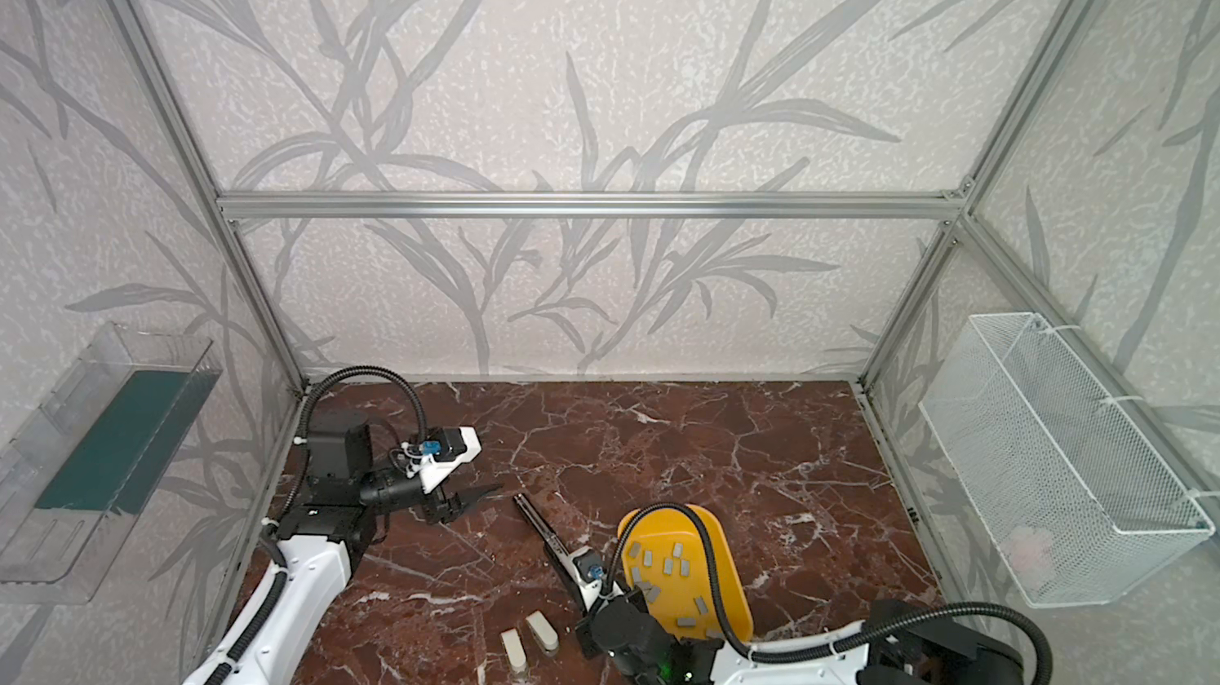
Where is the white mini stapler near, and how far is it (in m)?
(512, 639), 0.866 m
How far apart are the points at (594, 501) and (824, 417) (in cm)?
50.5
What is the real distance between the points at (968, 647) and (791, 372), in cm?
88.8
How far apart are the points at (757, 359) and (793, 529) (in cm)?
39.6
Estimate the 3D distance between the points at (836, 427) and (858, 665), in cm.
77.3
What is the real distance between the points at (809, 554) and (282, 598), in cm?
81.0
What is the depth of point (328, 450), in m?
0.620
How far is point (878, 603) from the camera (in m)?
0.503
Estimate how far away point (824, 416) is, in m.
1.189
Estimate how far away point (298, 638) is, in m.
0.504
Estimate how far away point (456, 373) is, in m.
1.271
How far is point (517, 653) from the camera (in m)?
0.848
